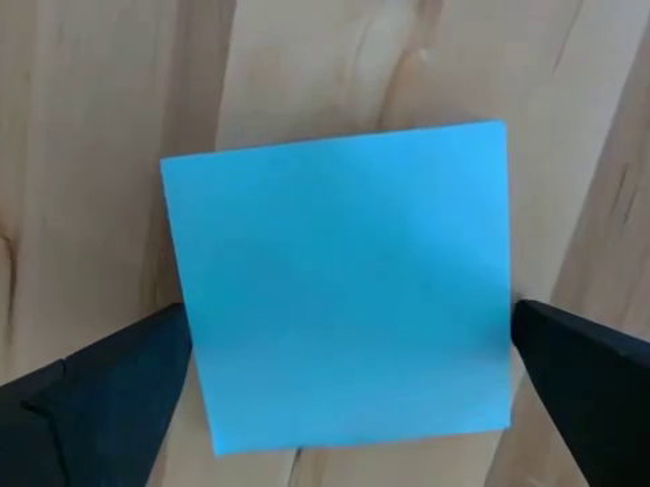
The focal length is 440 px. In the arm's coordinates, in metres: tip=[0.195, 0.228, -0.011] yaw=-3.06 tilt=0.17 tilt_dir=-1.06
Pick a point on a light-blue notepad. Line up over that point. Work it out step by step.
Light-blue notepad: pixel (343, 242)
Going straight down, the gripper lands at: (362, 320)
Gap right in the image ≈ -0.004 m
Gap up in the image ≈ 0.021 m
Image right, in the arm's axes = (cos(yaw), sin(yaw)) = (cos(-3.06), sin(-3.06)) = (-0.997, -0.082)
Image up, in the arm's axes = (-sin(yaw), cos(yaw)) = (0.082, -0.997)
Move = gap right × image right + gap up × image up = -0.004 × (-0.997, -0.082) + 0.021 × (0.082, -0.997) = (0.006, -0.021) m
Target = tip + move = (0.195, 0.228) + (0.006, -0.021) = (0.201, 0.207) m
Length of the move = √(0.006² + (-0.021)²) = 0.022 m
Lined up before the move (within 0.02 m)? 0.022 ≥ 0.02, so no
